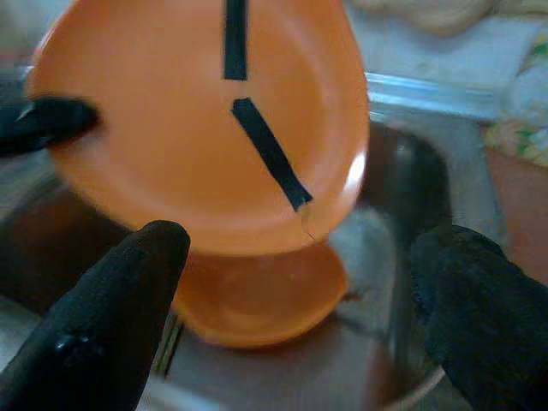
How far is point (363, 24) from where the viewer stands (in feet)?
1.461

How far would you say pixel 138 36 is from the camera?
0.225 metres

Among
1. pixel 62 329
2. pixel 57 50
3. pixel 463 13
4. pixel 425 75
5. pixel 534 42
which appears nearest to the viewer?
pixel 62 329

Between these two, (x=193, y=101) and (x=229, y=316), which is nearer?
(x=193, y=101)

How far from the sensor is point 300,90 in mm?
218

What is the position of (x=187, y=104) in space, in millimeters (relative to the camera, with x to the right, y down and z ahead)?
(-57, -64, 228)

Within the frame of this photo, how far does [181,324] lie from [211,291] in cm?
4.9

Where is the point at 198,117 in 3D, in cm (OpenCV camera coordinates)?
(-4.9, -5.5, 22.7)

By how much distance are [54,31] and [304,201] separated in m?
0.186

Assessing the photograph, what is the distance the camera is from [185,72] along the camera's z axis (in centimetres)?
22.9

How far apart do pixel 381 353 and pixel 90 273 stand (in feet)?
1.099

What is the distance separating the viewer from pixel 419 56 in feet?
1.455

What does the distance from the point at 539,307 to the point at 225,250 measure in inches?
6.31

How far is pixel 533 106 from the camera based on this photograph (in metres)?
0.322

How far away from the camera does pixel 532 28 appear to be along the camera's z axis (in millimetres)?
389

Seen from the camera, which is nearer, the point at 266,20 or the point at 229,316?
the point at 266,20

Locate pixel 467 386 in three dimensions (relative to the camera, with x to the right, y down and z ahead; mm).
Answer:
(42, 39, 73)

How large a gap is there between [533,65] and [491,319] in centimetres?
34.7

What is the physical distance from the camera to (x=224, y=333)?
1.120ft

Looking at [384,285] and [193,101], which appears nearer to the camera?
[193,101]

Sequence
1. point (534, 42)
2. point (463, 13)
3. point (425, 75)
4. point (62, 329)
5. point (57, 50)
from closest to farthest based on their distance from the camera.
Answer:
point (62, 329), point (57, 50), point (534, 42), point (463, 13), point (425, 75)

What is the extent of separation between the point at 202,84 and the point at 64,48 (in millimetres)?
86

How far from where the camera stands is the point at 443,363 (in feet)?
0.262
